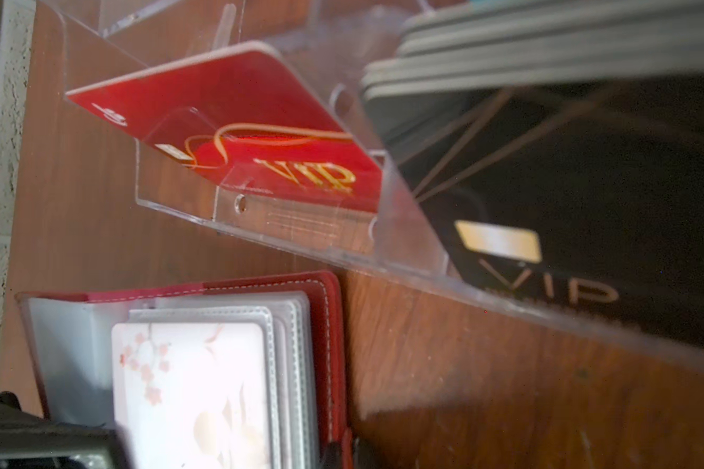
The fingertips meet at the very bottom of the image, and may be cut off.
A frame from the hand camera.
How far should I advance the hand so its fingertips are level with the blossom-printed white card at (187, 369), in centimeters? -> About 1.6 cm.
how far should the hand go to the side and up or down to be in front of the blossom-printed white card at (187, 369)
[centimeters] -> Shift 4.5 cm to the left and 1.5 cm up.
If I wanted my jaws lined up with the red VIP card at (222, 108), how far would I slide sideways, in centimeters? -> Roughly 2.4 cm to the left.
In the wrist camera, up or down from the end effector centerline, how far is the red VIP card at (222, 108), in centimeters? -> 8.1 cm up.
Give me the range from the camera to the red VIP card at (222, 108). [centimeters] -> It's 7.0 cm away.
